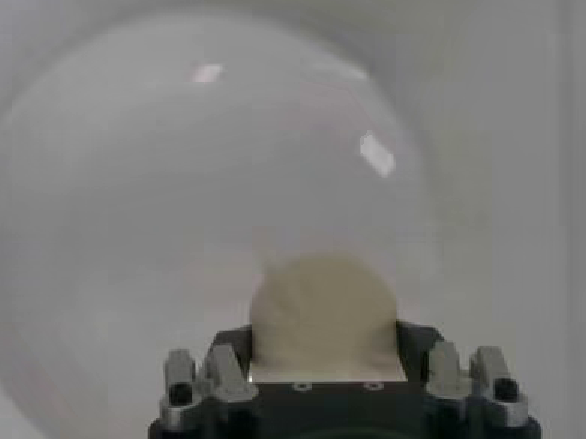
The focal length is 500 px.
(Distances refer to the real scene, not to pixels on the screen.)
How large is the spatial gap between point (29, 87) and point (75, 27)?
5.7 cm

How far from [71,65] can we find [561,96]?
0.401 m

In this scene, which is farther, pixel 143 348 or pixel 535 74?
pixel 535 74

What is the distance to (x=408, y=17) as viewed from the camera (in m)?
0.393

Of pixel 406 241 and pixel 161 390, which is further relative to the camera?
pixel 406 241

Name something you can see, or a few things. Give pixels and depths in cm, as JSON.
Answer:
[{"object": "plate", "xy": [122, 240], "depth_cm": 32.7}]

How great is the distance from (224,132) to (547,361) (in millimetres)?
348

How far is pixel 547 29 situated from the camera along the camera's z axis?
43.4 cm

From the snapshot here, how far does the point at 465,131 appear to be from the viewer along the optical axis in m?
0.409

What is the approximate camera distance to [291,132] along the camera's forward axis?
357 mm

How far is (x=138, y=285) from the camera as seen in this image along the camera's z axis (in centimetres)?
33.1

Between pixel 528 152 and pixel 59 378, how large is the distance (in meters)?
0.406

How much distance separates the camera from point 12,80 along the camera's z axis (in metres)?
0.312

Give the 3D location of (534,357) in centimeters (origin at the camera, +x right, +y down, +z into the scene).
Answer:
(21.5, 12.3, 43.2)

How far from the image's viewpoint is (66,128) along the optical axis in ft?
1.013

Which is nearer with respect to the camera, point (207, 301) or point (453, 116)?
point (207, 301)

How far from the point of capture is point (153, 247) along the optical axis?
33.3 centimetres

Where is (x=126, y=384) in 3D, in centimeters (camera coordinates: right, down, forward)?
(-11.0, 10.9, 32.8)
